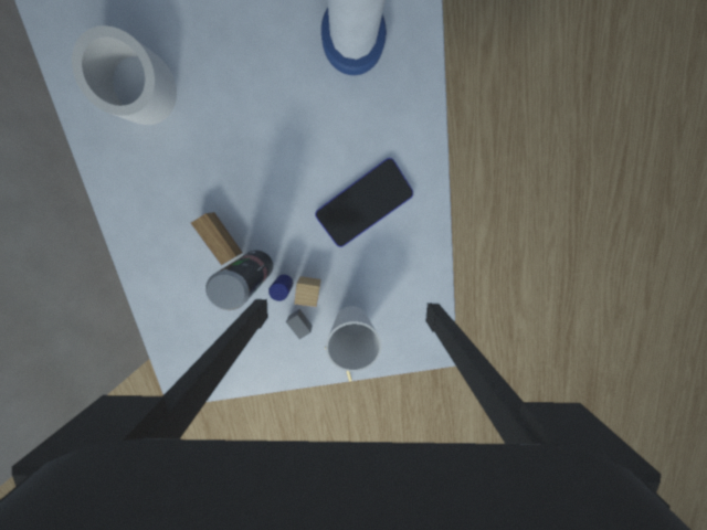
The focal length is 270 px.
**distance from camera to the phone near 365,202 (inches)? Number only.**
17.1

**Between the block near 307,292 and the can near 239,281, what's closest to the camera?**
can

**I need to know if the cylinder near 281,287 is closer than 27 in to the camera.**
yes

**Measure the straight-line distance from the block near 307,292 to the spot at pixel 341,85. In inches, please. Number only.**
12.5

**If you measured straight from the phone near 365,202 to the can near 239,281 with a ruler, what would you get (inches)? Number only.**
8.9

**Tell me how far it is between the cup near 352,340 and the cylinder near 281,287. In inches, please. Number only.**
6.4

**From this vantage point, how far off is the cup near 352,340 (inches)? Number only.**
19.0

